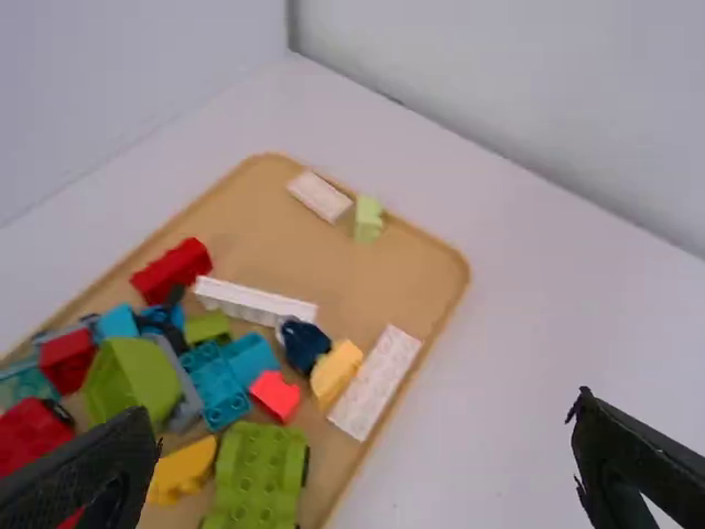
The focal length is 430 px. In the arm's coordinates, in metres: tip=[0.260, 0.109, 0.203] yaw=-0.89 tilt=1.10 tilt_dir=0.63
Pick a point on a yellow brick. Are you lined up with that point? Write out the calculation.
Yellow brick: at (336, 374)
Where the gripper would land if it went straight down: below the picture
Offset right in the picture: about 0.004 m
Offset up in the picture: about 0.100 m
Picture right, in the arm's axes = (cos(yaw), sin(yaw)) = (cos(-0.89), sin(-0.89)) = (0.629, -0.777)
Picture up, in the arm's axes = (-sin(yaw), cos(yaw)) = (0.777, 0.629)
Move = offset right * picture right + offset up * picture up = 0.004 * (0.629, -0.777) + 0.100 * (0.777, 0.629) = (0.080, 0.060) m
New position = tip + move = (0.260, 0.109) + (0.080, 0.060) = (0.340, 0.169) m
Length of the move = sqrt(0.080^2 + 0.060^2) = 0.100 m
Lined up (within 0.02 m)? 0.100 >= 0.02, so no
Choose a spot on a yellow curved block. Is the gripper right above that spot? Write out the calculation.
Yellow curved block: at (184, 468)
Where the gripper would land if it went straight down: below the picture
Offset right in the picture: about -0.091 m
Offset up in the picture: about 0.032 m
Picture right, in the arm's axes = (cos(yaw), sin(yaw)) = (cos(-0.89), sin(-0.89)) = (0.629, -0.777)
Picture up, in the arm's axes = (-sin(yaw), cos(yaw)) = (0.777, 0.629)
Move = offset right * picture right + offset up * picture up = -0.091 * (0.629, -0.777) + 0.032 * (0.777, 0.629) = (-0.032, 0.091) m
New position = tip + move = (0.260, 0.109) + (-0.032, 0.091) = (0.228, 0.200) m
Length of the move = sqrt((-0.032)^2 + 0.091^2) = 0.096 m
Lined up (within 0.02 m)? 0.096 >= 0.02, so no
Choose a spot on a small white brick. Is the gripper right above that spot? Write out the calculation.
Small white brick: at (321, 197)
Where the gripper would land if it went straight down: below the picture
Offset right in the picture: about -0.019 m
Offset up in the picture: about 0.292 m
Picture right, in the arm's axes = (cos(yaw), sin(yaw)) = (cos(-0.89), sin(-0.89)) = (0.629, -0.777)
Picture up, in the arm's axes = (-sin(yaw), cos(yaw)) = (0.777, 0.629)
Move = offset right * picture right + offset up * picture up = -0.019 * (0.629, -0.777) + 0.292 * (0.777, 0.629) = (0.215, 0.198) m
New position = tip + move = (0.260, 0.109) + (0.215, 0.198) = (0.475, 0.307) m
Length of the move = sqrt(0.215^2 + 0.198^2) = 0.292 m
Lined up (within 0.02 m)? 0.292 >= 0.02, so no
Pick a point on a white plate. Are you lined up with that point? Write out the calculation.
White plate: at (375, 381)
Where the gripper would land if it went straight down: below the picture
Offset right in the picture: about 0.035 m
Offset up in the picture: about 0.104 m
Picture right, in the arm's axes = (cos(yaw), sin(yaw)) = (cos(-0.89), sin(-0.89)) = (0.629, -0.777)
Picture up, in the arm's axes = (-sin(yaw), cos(yaw)) = (0.777, 0.629)
Move = offset right * picture right + offset up * picture up = 0.035 * (0.629, -0.777) + 0.104 * (0.777, 0.629) = (0.103, 0.038) m
New position = tip + move = (0.260, 0.109) + (0.103, 0.038) = (0.363, 0.147) m
Length of the move = sqrt(0.103^2 + 0.038^2) = 0.110 m
Lined up (within 0.02 m)? 0.110 >= 0.02, so no
